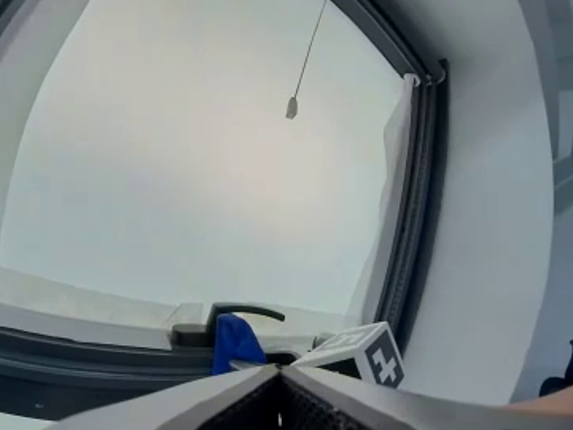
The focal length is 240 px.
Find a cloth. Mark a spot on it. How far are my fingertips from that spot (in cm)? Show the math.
Where the fingertips would meet: pixel (293, 356), depth ≈ 11.0 cm
Cloth: pixel (234, 338), depth ≈ 28.7 cm
Ahead = object depth − fingertip depth = 28.7 − 11.0 = 17.7 cm
Right of the fingertips ≈ -6.1 cm
Down from the fingertips ≈ 6.2 cm
Total distance = √(ahead² + right² + down²) = √(17.7² + (-6.1)² + 6.2²) = 19.7 cm
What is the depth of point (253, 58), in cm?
33.6
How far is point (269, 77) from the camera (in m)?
0.356
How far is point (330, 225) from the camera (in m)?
0.465
